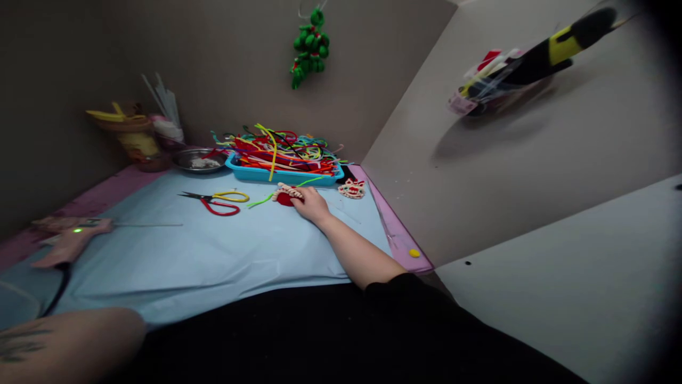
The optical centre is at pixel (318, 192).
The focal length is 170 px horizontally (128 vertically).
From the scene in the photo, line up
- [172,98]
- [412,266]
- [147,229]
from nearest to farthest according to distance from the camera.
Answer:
[147,229], [412,266], [172,98]

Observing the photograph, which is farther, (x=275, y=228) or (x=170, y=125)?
(x=170, y=125)

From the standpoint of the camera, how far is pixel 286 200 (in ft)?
1.49

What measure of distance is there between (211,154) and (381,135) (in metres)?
0.62

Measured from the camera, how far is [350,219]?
473 millimetres

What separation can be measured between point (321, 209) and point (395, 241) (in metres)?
0.24

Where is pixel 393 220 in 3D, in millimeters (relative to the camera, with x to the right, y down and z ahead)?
(232, 116, 520)

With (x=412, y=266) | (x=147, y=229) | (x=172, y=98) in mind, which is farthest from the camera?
(x=172, y=98)

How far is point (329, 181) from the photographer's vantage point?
1.926 ft

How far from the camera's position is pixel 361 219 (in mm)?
487

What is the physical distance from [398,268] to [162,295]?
0.39m

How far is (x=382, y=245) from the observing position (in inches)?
16.75

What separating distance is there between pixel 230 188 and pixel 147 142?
0.774 feet

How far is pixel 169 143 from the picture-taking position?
548 millimetres

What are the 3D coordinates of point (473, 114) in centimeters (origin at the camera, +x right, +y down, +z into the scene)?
(28.0, -18.7, 30.4)

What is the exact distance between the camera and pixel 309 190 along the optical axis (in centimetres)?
42.0

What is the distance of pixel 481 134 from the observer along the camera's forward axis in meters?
0.33

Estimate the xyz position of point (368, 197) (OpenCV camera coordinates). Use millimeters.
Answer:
(171, 27, 586)

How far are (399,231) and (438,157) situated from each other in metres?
0.28

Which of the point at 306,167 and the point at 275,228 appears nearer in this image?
the point at 275,228

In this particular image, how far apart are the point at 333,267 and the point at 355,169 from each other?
21.37 inches

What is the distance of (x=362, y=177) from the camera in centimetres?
69.8
